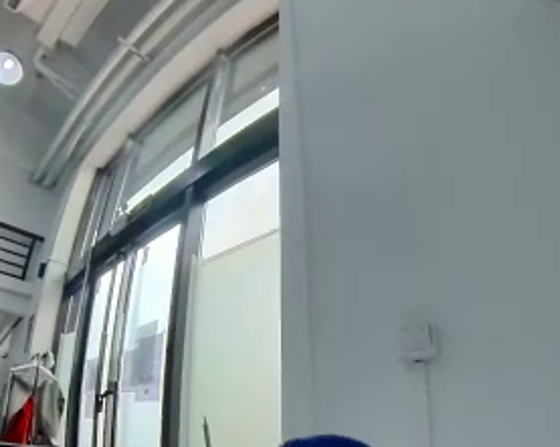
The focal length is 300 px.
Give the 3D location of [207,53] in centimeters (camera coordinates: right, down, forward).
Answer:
(-72.4, -177.5, 320.0)

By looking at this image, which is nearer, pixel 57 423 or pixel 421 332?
pixel 421 332

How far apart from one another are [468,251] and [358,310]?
293mm

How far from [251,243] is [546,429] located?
1.36 m

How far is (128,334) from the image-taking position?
6.250ft

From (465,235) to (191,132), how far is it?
8.985ft

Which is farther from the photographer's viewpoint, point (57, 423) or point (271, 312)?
point (57, 423)

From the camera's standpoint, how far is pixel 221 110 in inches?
103.65

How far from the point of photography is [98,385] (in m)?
1.82

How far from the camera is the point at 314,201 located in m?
1.00

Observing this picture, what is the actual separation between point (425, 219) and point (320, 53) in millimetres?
1024

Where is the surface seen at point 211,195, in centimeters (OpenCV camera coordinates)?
(-43.4, -18.9, 201.5)

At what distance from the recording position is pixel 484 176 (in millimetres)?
697

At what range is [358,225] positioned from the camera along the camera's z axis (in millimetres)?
853

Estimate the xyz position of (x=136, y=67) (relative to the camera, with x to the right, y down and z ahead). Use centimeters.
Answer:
(-160.5, -187.7, 348.9)

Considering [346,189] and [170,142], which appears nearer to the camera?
[346,189]

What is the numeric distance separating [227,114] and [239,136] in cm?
80.6

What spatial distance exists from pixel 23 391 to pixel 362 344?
2845mm

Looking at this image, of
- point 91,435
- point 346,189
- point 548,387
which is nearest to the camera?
point 548,387

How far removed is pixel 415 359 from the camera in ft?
1.93

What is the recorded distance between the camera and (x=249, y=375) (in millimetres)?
1165

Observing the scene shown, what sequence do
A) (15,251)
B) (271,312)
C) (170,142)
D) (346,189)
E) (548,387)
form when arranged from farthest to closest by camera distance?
(15,251) > (170,142) > (271,312) > (346,189) > (548,387)

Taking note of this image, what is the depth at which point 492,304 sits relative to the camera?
1.806ft
